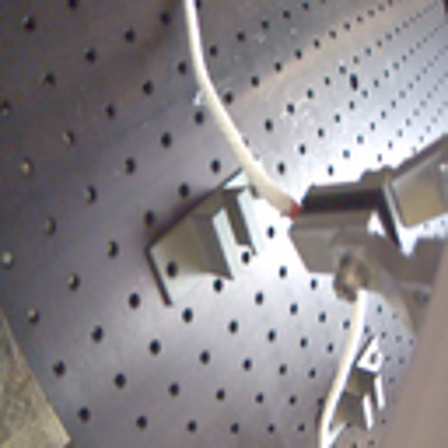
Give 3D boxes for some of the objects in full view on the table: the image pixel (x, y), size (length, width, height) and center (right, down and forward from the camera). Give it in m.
- gray metal bracket: [222, 236], [0.080, 0.043, 0.030], [-0.001, 0.007, 0.215] m

